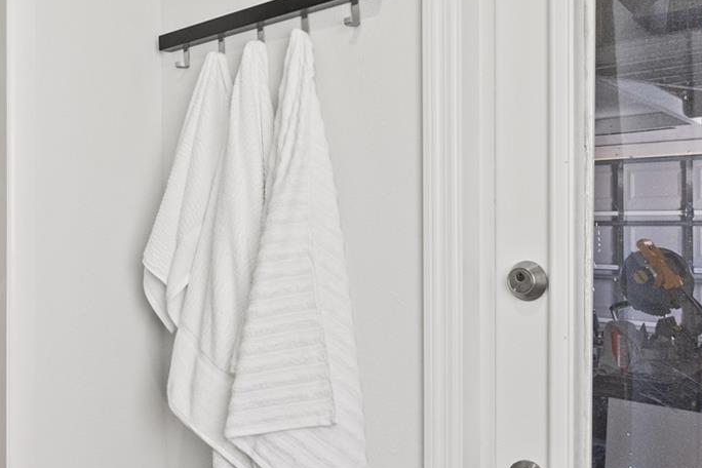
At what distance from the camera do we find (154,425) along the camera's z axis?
5.79ft

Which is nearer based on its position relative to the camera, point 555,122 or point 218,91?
point 555,122

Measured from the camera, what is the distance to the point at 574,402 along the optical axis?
1.32m

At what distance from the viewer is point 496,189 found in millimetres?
1368

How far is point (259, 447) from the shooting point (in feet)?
4.55

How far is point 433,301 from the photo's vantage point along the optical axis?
134cm

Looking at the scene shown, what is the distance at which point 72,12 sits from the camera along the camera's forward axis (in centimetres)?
157

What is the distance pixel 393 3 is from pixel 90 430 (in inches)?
42.3

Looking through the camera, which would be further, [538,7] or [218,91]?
[218,91]

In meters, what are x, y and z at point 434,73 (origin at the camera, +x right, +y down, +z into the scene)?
(0.13, -0.27, 1.32)

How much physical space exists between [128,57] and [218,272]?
57 cm

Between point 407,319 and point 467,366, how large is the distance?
0.12 m

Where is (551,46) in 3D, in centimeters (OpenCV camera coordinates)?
(31, -30, 130)

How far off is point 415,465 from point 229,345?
40 centimetres

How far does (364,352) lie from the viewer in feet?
4.70

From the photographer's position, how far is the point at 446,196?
1.33 m

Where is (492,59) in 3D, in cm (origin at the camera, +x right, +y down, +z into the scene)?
(23, -30, 136)

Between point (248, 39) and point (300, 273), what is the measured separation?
527 millimetres

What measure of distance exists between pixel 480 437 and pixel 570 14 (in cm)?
71

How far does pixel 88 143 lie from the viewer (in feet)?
5.25
